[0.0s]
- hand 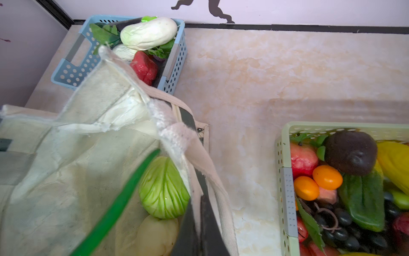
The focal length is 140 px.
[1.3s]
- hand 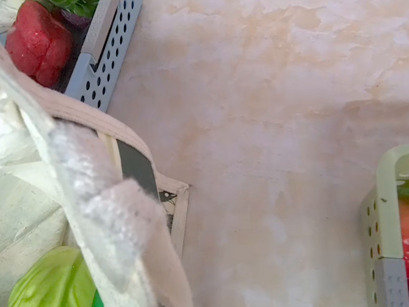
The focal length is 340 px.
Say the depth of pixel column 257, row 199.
30.7 centimetres

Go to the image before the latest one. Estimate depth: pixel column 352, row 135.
19.7 centimetres

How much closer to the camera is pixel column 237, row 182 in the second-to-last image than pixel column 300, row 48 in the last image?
7.8 centimetres

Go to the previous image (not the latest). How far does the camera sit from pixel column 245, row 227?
25.9 centimetres

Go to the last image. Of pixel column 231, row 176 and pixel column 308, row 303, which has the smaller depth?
Pixel column 308, row 303

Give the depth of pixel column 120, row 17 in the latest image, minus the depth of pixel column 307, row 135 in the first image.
11.6 centimetres

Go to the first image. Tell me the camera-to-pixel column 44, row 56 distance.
52.8 centimetres

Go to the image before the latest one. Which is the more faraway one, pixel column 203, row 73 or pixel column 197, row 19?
Pixel column 197, row 19

